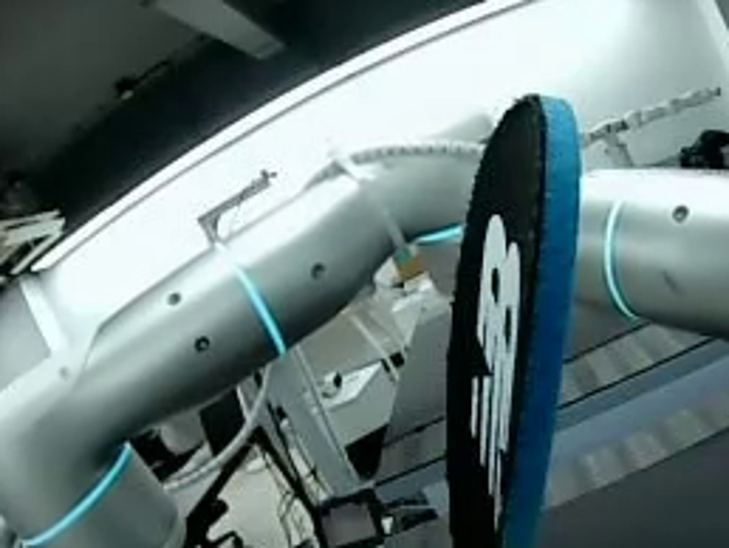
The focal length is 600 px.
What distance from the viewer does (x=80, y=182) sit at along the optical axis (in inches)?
209.10

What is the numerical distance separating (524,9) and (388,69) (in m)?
1.213

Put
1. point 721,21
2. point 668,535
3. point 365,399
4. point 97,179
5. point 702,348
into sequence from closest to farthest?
point 668,535 < point 702,348 < point 365,399 < point 721,21 < point 97,179

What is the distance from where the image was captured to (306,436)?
2.226 meters

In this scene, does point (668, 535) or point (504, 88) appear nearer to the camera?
point (668, 535)

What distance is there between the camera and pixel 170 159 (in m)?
4.938

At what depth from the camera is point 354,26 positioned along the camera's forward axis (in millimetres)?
4688

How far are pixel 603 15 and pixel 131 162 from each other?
14.087ft

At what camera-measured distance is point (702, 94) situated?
354.2 centimetres

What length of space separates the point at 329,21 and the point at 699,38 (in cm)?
310.4

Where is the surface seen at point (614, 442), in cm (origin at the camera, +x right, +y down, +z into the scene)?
(43.7, 29.7, 95.3)

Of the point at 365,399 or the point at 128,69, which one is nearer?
the point at 365,399

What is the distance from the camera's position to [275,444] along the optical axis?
2.108 m

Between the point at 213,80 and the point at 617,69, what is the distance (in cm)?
340.7

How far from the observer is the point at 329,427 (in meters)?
2.241

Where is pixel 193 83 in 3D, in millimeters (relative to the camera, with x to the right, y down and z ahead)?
(-1585, -1698, 4992)

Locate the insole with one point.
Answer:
(507, 337)

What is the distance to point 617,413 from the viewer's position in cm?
104.2
